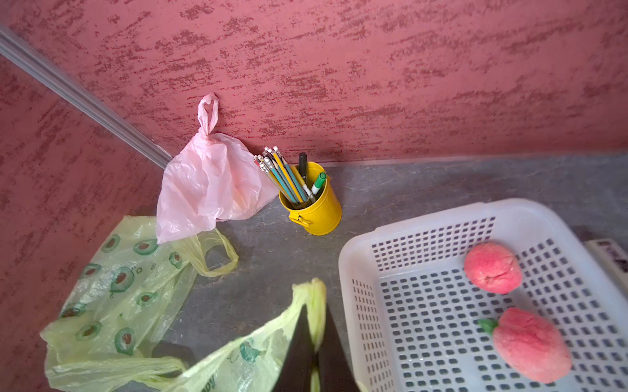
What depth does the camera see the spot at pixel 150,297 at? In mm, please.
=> Around 499 mm.
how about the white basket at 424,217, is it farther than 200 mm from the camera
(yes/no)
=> Yes.
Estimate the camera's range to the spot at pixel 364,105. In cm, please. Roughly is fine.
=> Around 40 cm.
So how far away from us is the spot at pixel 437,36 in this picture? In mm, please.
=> Around 285 mm.
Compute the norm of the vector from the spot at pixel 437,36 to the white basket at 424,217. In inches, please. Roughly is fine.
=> Around 9 in.
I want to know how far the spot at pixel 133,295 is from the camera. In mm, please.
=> Around 508 mm.
